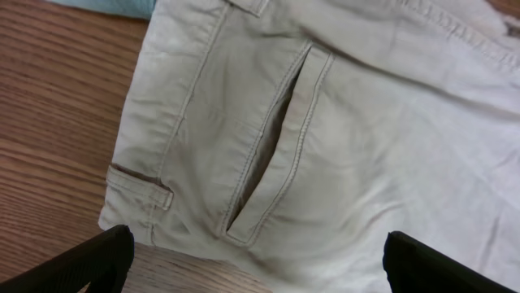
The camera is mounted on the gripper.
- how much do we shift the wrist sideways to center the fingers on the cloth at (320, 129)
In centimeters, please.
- 4.7 centimeters right
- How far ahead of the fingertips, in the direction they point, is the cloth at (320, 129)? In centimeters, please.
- 12.3 centimeters
